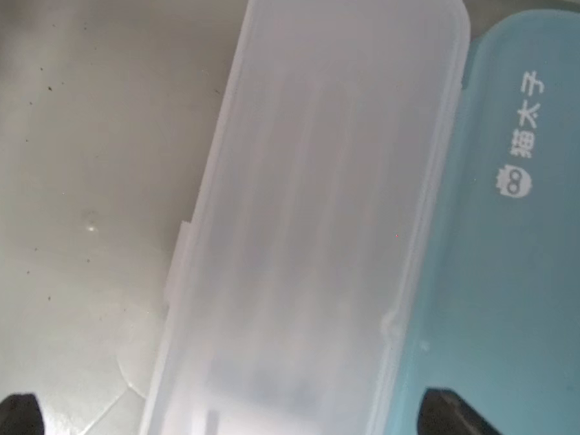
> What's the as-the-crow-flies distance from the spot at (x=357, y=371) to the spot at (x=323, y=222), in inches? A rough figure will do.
2in
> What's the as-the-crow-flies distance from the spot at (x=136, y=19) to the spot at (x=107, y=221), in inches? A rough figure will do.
3in
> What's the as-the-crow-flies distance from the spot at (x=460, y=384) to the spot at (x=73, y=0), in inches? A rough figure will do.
7in
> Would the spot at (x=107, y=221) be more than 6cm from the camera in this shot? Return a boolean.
True
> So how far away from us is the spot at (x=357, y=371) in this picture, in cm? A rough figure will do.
15cm
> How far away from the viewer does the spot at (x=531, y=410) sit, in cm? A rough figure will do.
15cm
